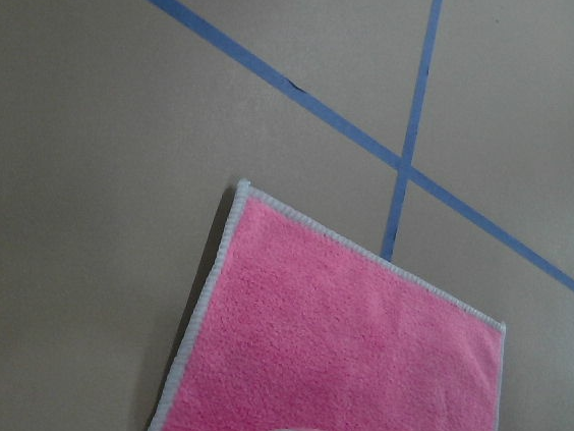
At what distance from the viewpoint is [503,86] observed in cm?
41.5

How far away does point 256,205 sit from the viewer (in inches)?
9.87

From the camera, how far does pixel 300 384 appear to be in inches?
9.87

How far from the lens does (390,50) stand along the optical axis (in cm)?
33.6

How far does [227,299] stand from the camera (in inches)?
9.24

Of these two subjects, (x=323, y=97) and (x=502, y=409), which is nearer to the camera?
(x=323, y=97)

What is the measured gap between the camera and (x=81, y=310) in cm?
20.0

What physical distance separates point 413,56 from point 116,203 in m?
0.245

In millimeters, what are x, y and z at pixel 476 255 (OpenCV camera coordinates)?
(143, 30, 361)

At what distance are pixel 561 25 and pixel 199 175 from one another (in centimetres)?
45.2

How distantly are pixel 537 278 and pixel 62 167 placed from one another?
0.376 m

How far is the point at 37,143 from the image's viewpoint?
7.80 inches

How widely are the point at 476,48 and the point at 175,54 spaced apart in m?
0.275

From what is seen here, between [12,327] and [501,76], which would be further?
[501,76]

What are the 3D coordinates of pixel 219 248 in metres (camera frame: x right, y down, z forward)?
(-0.034, 0.016, 0.235)

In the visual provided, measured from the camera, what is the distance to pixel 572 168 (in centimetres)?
46.6

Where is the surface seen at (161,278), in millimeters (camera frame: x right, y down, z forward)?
(-59, 30, 221)

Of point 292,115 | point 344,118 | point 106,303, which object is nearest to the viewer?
point 106,303

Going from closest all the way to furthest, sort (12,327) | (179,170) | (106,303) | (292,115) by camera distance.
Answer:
(12,327)
(106,303)
(179,170)
(292,115)

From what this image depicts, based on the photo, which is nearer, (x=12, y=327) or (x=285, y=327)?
(x=12, y=327)

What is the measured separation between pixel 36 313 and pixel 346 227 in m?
0.174

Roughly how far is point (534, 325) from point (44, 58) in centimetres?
39.6

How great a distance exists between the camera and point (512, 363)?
1.206ft
